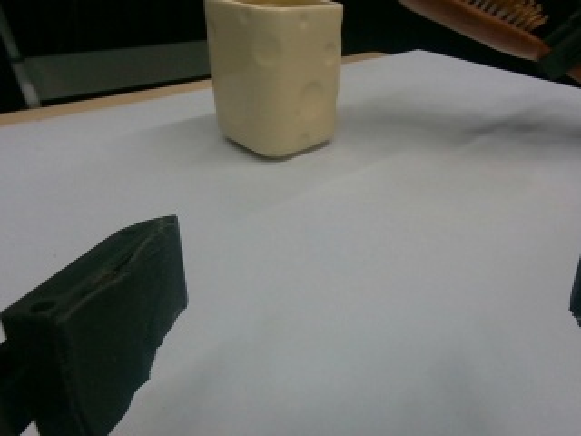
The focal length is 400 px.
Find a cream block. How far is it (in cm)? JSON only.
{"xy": [273, 39], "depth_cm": 26.4}
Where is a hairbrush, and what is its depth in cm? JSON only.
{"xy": [498, 22], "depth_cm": 32.1}
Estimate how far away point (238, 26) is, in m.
0.27
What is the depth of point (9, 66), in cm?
133.1
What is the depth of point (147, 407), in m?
0.15
